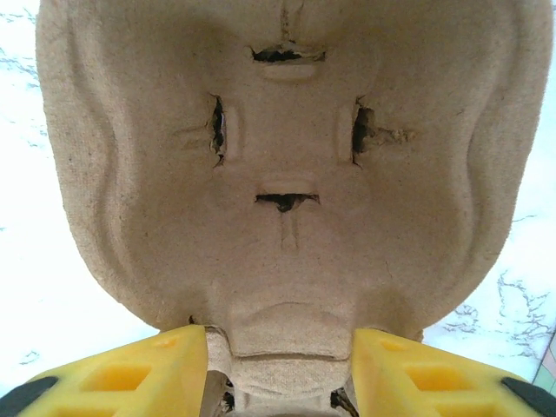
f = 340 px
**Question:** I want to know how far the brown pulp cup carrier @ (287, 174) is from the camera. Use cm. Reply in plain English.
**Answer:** Close to 11.6 centimetres.

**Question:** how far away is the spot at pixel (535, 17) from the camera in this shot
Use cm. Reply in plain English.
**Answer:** 6.7 centimetres from the camera.

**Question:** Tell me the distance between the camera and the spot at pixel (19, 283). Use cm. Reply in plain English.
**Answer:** Somewhere near 16.4 centimetres.

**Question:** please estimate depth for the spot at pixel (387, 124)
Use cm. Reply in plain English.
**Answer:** About 9.8 centimetres.

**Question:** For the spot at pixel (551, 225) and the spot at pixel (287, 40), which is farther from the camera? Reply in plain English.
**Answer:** I think the spot at pixel (551, 225).

